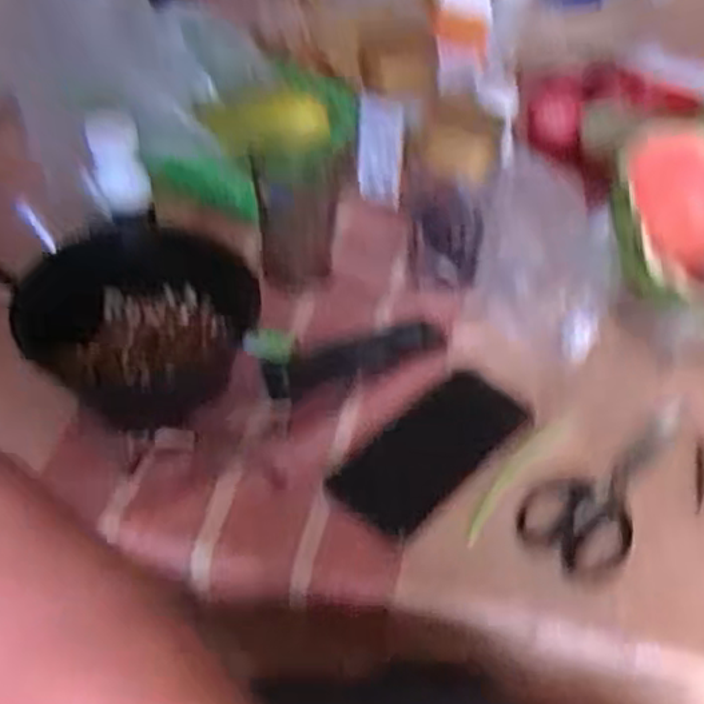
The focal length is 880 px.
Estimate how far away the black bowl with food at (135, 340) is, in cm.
66.0
